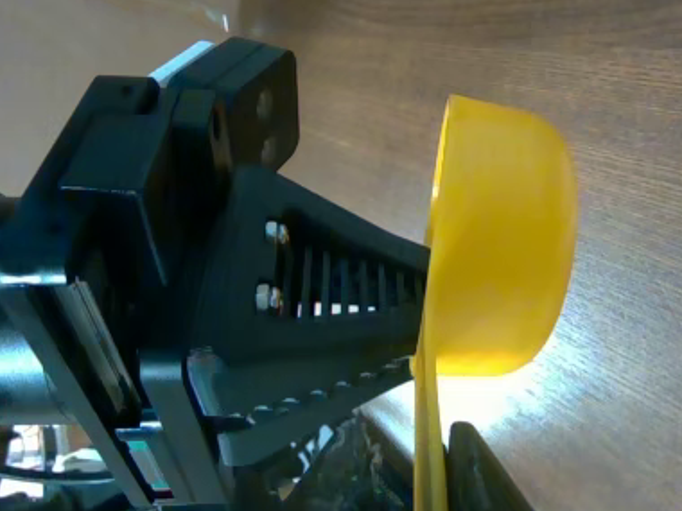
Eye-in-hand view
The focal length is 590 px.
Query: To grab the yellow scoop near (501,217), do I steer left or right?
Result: Right.
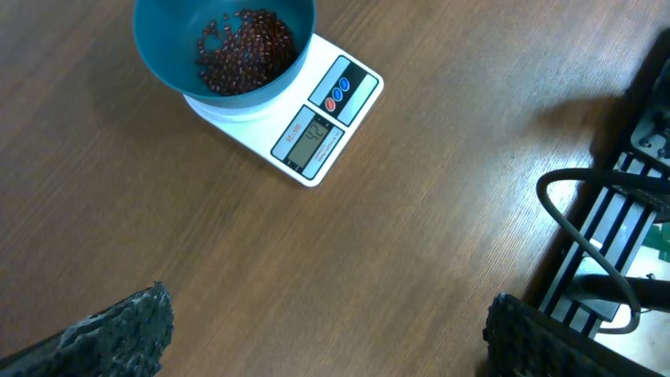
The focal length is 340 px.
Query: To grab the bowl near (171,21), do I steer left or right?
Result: Left.
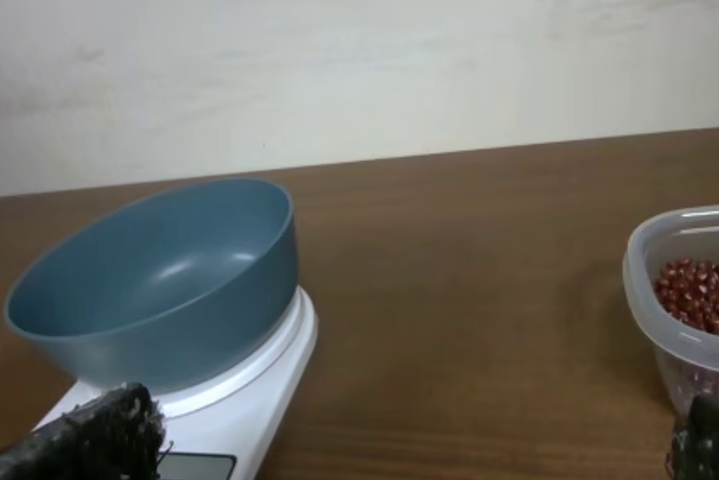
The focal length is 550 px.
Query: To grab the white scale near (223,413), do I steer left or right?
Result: Left.
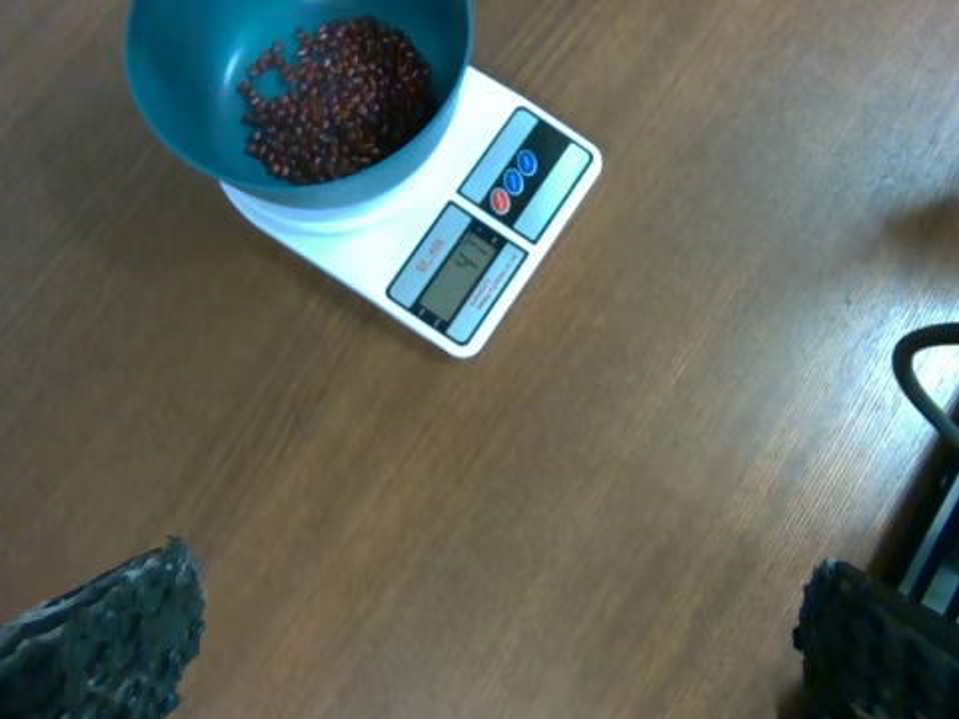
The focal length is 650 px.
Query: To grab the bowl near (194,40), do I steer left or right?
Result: Left.
